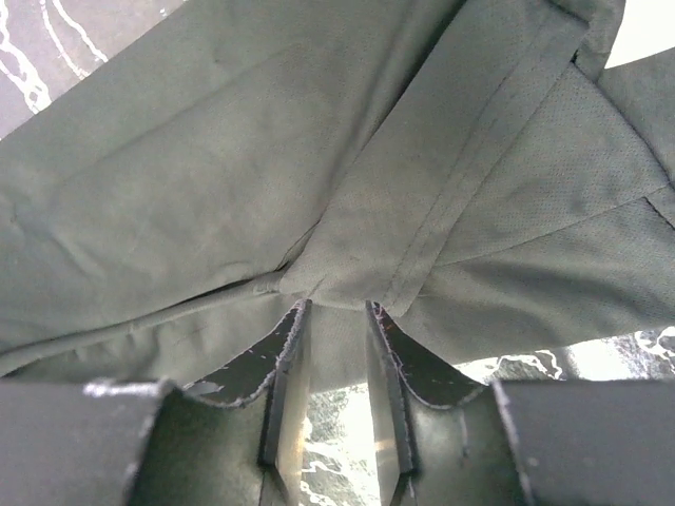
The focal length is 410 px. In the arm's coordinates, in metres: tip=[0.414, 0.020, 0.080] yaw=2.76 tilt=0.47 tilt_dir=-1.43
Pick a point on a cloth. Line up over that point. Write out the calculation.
Cloth: pixel (439, 160)
Where the gripper would land: (372, 233)
Error right in the image: about 0.030 m
Error up in the image: about 0.040 m
Image right, in the arm's axes = (cos(yaw), sin(yaw)) = (cos(2.76), sin(2.76)) = (-0.928, 0.372)
Image up, in the arm's axes = (-sin(yaw), cos(yaw)) = (-0.372, -0.928)
Move = error right * image right + error up * image up = 0.030 * (-0.928, 0.372) + 0.040 * (-0.372, -0.928) = (-0.043, -0.026) m
Goal = tip + move = (0.414, 0.020) + (-0.043, -0.026) = (0.371, -0.006) m
Length of the move = sqrt((-0.043)^2 + (-0.026)^2) = 0.050 m
Lined up already (within 0.02 m)? 0.050 >= 0.02, so no
